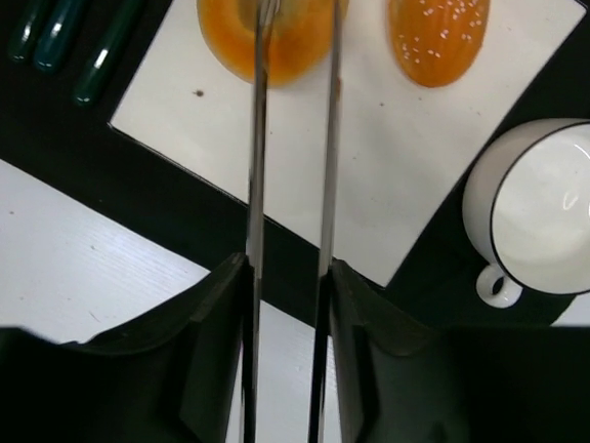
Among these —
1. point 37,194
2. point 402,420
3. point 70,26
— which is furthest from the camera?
point 37,194

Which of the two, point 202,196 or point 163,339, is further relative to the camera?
point 202,196

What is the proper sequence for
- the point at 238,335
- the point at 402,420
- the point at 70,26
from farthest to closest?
the point at 70,26 → the point at 238,335 → the point at 402,420

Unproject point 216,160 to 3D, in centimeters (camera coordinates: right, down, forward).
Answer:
(-5.1, -4.0, 26.4)

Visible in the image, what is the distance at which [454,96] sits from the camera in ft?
0.825

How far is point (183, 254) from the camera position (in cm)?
28.9

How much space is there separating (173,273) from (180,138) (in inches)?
3.96

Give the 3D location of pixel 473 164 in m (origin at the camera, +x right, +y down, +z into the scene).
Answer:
(0.118, -0.037, 0.261)

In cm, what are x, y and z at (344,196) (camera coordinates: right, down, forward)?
(3.3, -1.7, 26.8)

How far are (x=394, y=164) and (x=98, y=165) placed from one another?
0.647 feet

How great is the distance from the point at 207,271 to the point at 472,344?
0.278 metres

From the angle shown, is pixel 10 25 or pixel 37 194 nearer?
pixel 10 25

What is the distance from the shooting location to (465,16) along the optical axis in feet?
0.659

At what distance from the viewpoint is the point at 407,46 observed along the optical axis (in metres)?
0.217

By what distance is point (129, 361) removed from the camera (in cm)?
5.3

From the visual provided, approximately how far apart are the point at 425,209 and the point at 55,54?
0.254 m

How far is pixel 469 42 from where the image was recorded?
20.9 centimetres

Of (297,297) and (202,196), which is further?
(297,297)

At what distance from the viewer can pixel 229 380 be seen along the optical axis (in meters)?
0.120

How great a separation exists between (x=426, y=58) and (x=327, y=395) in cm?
26.0

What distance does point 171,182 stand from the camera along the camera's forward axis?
0.890ft

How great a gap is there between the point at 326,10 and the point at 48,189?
22.1 centimetres

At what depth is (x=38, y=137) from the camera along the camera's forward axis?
0.877 feet
